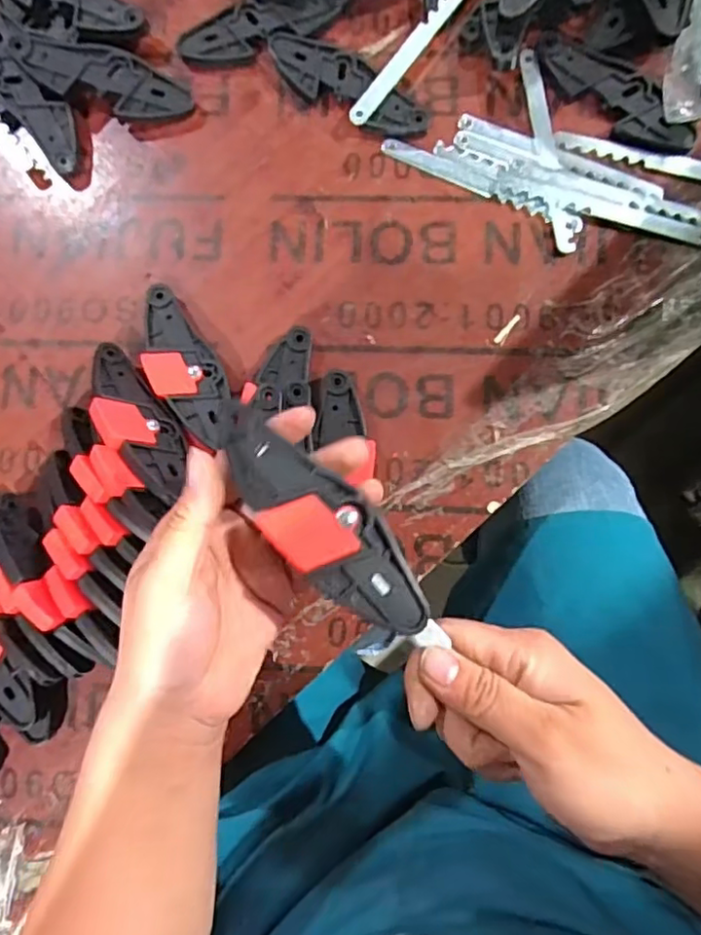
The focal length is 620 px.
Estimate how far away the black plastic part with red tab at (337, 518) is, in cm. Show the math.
Edge pixels: (221, 431), (428, 622)
True size ~ 12.6 cm
Apparent size = sqrt((428 - 221)**2 + (622 - 431)**2) = 282 px
Distance = focal length * true size / apparent size = 620 * 12.6 / 282 = 27.7 cm
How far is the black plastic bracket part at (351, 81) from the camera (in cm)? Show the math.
Edge pixels: (269, 50), (428, 119)
True size ~ 12.6 cm
Apparent size = sqrt((428 - 269)**2 + (119 - 50)**2) = 173 px
Distance = focal length * true size / apparent size = 620 * 12.6 / 173 = 45.2 cm
